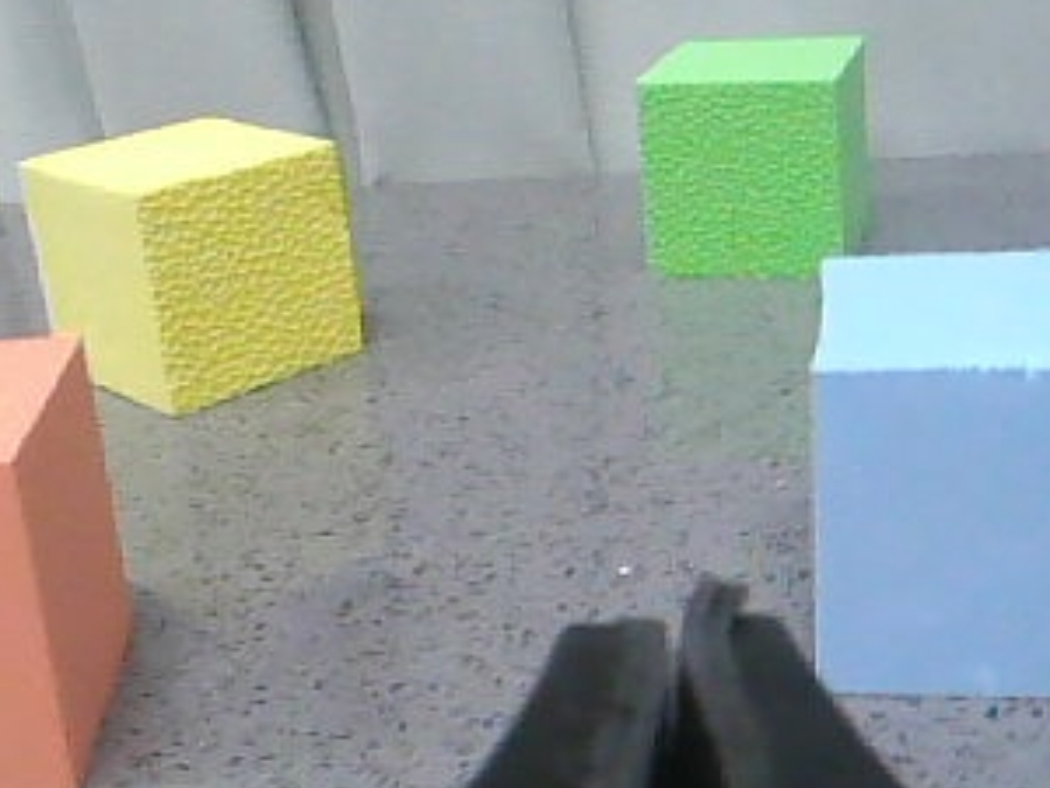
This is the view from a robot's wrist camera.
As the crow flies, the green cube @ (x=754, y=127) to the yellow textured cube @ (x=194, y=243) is 16cm.
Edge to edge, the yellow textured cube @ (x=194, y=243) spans 8cm.
